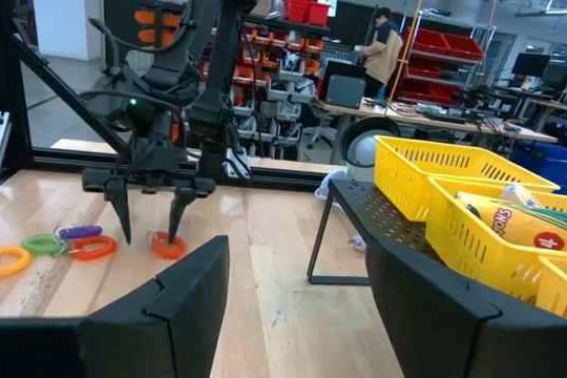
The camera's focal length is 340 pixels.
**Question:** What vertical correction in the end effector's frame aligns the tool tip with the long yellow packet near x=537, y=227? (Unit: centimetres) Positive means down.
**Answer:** 4.6

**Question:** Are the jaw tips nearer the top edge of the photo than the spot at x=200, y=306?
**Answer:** yes

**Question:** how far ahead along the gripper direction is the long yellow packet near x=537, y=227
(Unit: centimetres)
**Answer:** 10.5

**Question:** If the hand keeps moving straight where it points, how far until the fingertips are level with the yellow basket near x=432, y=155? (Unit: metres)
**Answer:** 0.302

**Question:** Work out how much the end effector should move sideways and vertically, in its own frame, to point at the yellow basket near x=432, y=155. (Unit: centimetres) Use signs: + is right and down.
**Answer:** 19.3, 4.9

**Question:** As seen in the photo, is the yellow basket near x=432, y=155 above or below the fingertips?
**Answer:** above

